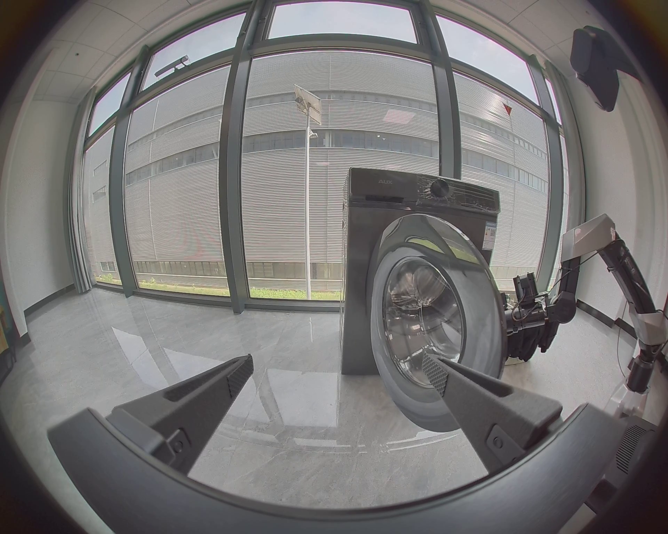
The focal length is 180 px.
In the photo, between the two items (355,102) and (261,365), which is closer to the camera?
(261,365)

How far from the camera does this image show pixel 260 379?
69.8cm

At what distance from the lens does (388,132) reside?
1008 millimetres

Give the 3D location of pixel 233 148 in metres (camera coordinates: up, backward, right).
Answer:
(0.780, -0.972, -0.656)

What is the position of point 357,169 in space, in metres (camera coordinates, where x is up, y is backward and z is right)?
(0.293, -0.499, 0.072)

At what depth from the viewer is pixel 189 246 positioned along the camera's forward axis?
4.045 feet

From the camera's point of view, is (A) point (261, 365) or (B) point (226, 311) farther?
(B) point (226, 311)

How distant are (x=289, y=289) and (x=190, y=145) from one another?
4.579 feet

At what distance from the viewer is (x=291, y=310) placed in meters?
1.306

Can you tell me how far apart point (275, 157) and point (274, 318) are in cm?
110.3

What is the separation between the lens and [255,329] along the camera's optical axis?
1.070 metres

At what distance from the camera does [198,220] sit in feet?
3.861

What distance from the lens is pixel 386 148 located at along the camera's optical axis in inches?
41.01

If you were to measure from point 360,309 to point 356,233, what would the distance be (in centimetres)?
26.6

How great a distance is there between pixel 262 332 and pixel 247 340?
0.107m

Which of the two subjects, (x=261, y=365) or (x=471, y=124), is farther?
(x=471, y=124)

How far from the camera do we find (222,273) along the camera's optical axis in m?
1.294
